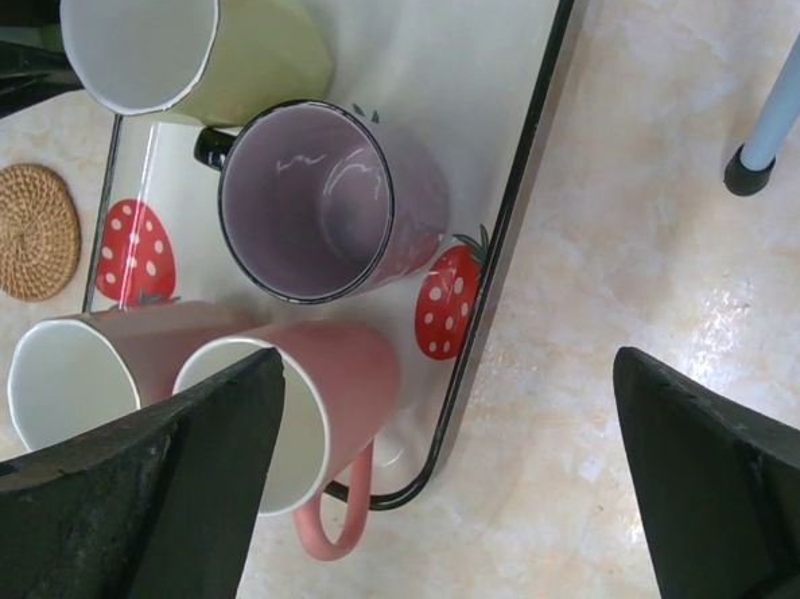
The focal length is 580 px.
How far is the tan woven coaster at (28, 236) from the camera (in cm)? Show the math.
Real span ≈ 9.9 cm
Opposite edges: (28, 164), (28, 300)
Span in pixels = 300 - 164 = 136 px
Depth = focal length · real span / span in pixels = 580 · 9.9 / 136 = 42.2 cm
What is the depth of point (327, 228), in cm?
33.4
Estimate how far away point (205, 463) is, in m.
0.100
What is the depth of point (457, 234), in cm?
32.4
